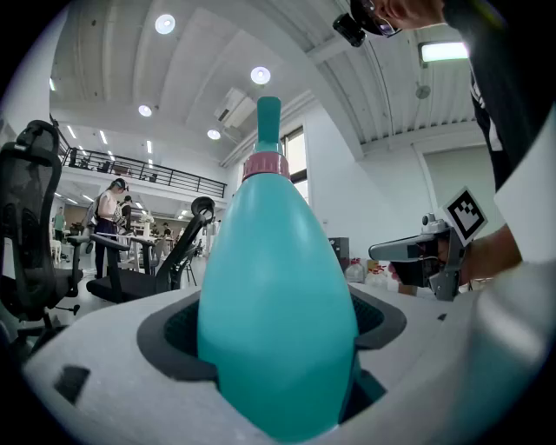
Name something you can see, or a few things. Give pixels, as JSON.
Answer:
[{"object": "bottle", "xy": [279, 312]}, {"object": "pink collar", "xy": [266, 165]}]

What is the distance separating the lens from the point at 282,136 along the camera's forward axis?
10.907 feet

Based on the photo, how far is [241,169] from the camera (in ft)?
16.117
